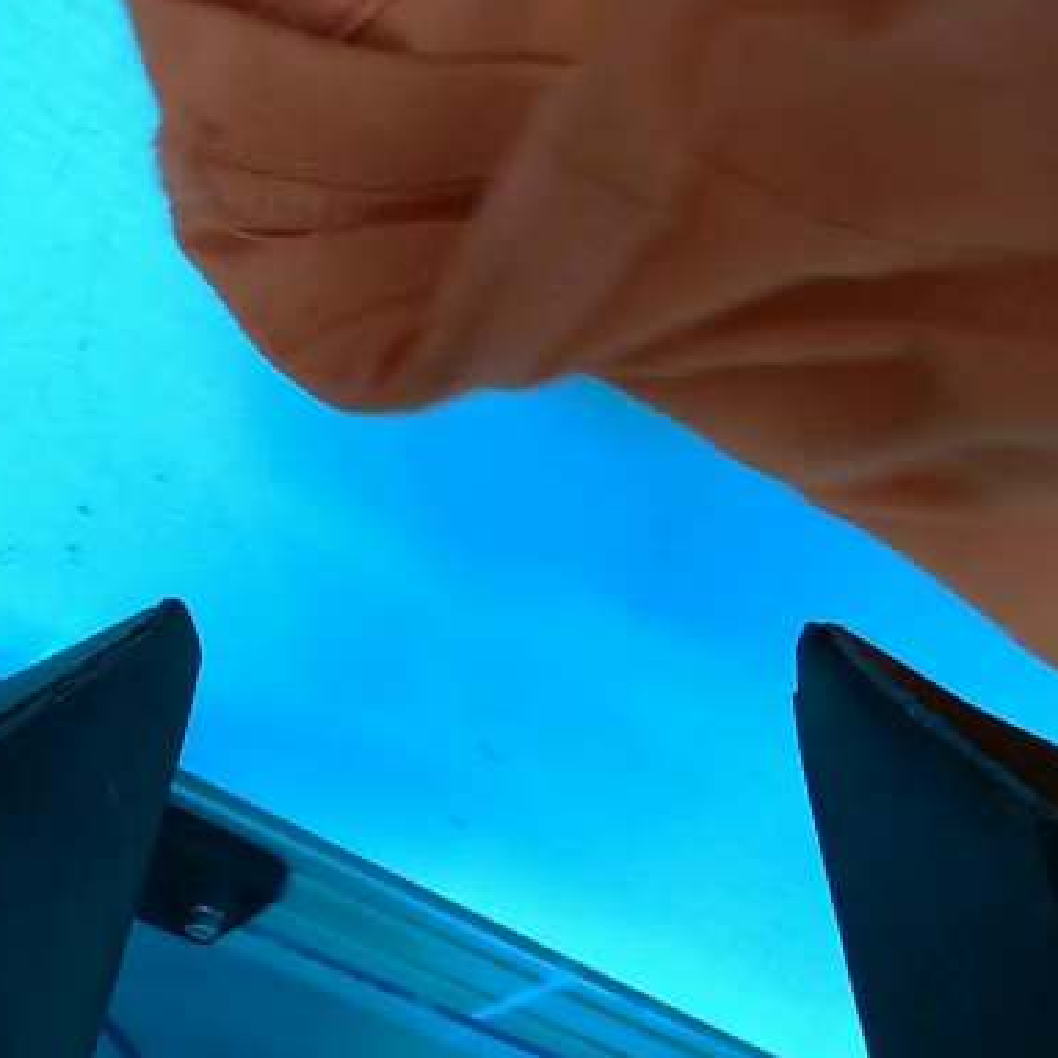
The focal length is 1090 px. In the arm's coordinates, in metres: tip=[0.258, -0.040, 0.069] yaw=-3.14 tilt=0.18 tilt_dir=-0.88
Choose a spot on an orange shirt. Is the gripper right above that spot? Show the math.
Orange shirt: pixel (896, 203)
Spot straight below the gripper: (547, 371)
Offset right in the picture ≈ 0.050 m
Offset up in the picture ≈ 0.045 m
Picture right, in the arm's axes = (cos(yaw), sin(yaw)) = (cos(-3.14), sin(-3.14)) = (-1.000, -0.002)
Picture up, in the arm's axes = (-sin(yaw), cos(yaw)) = (0.002, -1.000)
Move = offset right · picture right + offset up · picture up = 0.050 · (-1.000, -0.002) + 0.045 · (0.002, -1.000) = (-0.050, -0.045) m
Goal = tip + move = (0.258, -0.040) + (-0.050, -0.045) = (0.208, -0.085) m
Distance to move = √((-0.050)² + (-0.045)²) = 0.067 m
Lined up (within 0.02 m)? 0.067 ≥ 0.02, so no
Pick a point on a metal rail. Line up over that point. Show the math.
Metal rail: pixel (484, 990)
Spot straight below the gripper: (547, 371)
Offset right in the picture ≈ -0.020 m
Offset up in the picture ≈ -0.284 m
Picture right, in the arm's axes = (cos(yaw), sin(yaw)) = (cos(-3.14), sin(-3.14)) = (-1.000, -0.002)
Picture up, in the arm's axes = (-sin(yaw), cos(yaw)) = (0.002, -1.000)
Move = offset right · picture right + offset up · picture up = -0.020 · (-1.000, -0.002) + (-0.284) · (0.002, -1.000) = (0.019, 0.284) m
Goal = tip + move = (0.258, -0.040) + (0.019, 0.284) = (0.277, 0.244) m
Distance to move = √(0.019² + 0.284²) = 0.285 m
Lined up before moving (within 0.02 m)? 0.285 ≥ 0.02, so no
